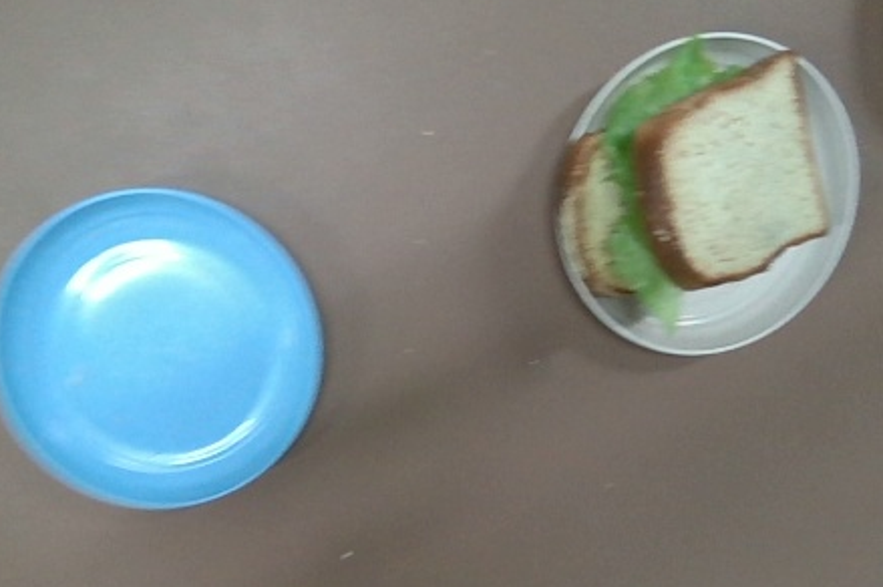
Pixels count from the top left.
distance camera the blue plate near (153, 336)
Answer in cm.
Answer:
48.9 centimeters
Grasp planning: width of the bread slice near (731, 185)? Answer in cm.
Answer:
9.9 centimeters
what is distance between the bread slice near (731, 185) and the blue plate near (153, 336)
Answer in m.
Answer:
0.348 meters
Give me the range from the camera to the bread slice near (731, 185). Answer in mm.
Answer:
428 millimeters
